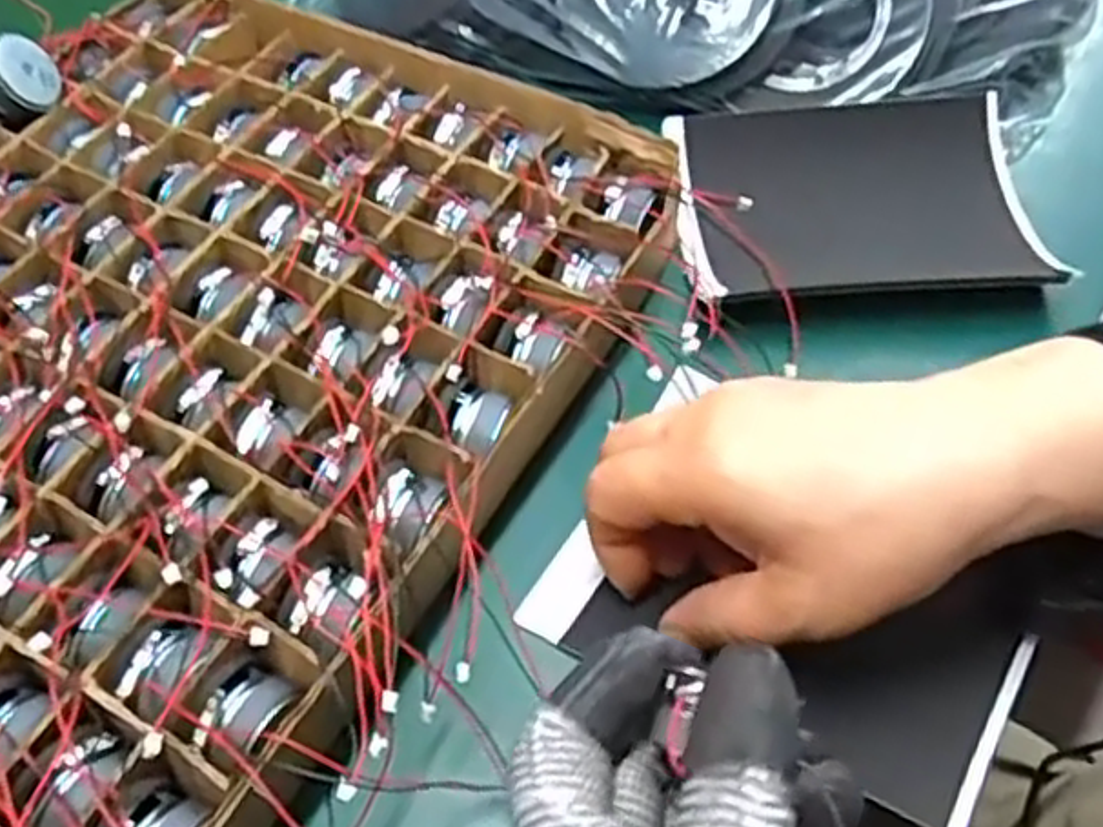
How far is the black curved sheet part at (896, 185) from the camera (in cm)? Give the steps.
Edges: (663, 125), (1076, 271)
True size ≈ 17.7 cm
Apparent size = √((1076 - 663)² + (271 - 125)²) = 438 px
Focal length ≈ 1120 px
Depth = focal length · true size / apparent size = 1120 · 17.7 / 438 = 45.3 cm
